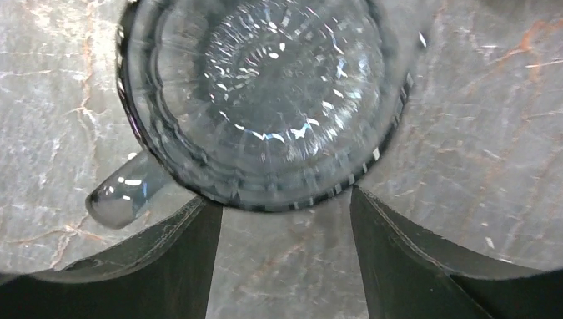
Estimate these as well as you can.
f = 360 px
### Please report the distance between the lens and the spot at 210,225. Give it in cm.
The camera is 12.9 centimetres from the spot at 210,225.

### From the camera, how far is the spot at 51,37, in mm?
177 millimetres.

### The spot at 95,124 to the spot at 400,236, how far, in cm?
I get 16.5 centimetres.

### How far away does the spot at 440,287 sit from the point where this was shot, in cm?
Its depth is about 6.2 centimetres.

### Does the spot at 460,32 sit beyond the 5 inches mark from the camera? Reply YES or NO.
YES

